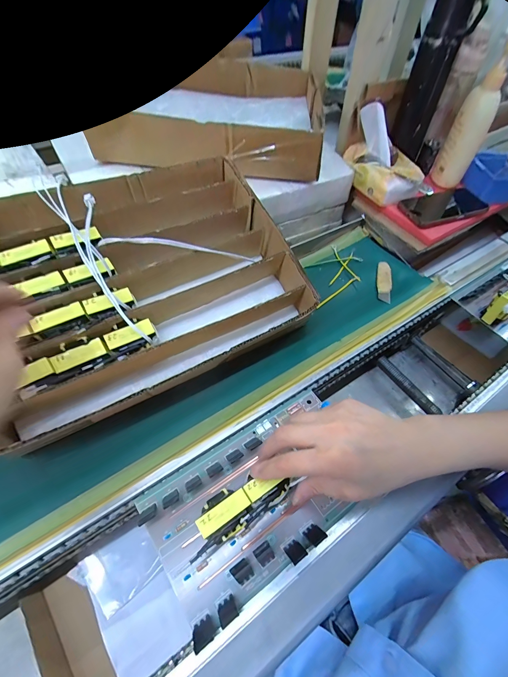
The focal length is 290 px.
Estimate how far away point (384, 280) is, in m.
0.456
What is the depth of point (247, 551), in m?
0.254
